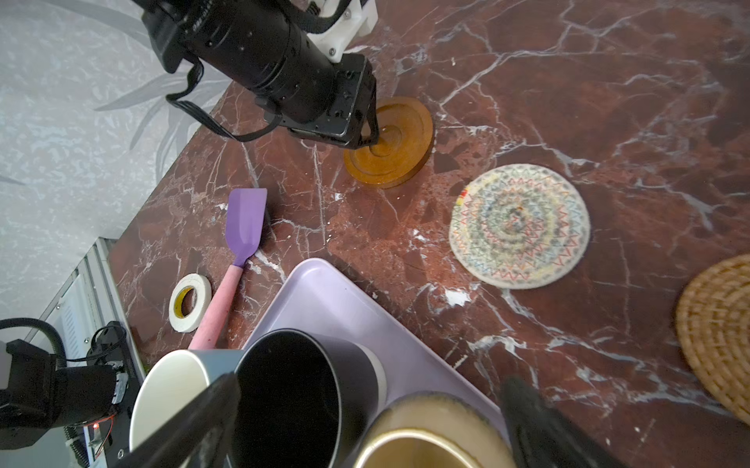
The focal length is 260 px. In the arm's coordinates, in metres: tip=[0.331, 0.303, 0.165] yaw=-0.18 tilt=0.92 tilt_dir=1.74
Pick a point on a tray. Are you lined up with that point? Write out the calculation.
Tray: pixel (321, 304)
Going straight down, the gripper lands at: (435, 363)
Offset right in the image ≈ -0.116 m
Offset up in the image ≈ 0.053 m
Image right, in the arm's axes = (cos(yaw), sin(yaw)) = (cos(-0.18), sin(-0.18)) = (0.984, -0.179)
Image up, in the arm's axes = (-sin(yaw), cos(yaw)) = (0.179, 0.984)
Move = offset right × image right + offset up × image up = -0.116 × (0.984, -0.179) + 0.053 × (0.179, 0.984) = (-0.105, 0.073) m
New position = tip + move = (0.331, 0.303) + (-0.105, 0.073) = (0.226, 0.376) m
Distance to move = √((-0.105)² + 0.073²) = 0.128 m
Lined up (within 0.02 m)? 0.128 ≥ 0.02, so no
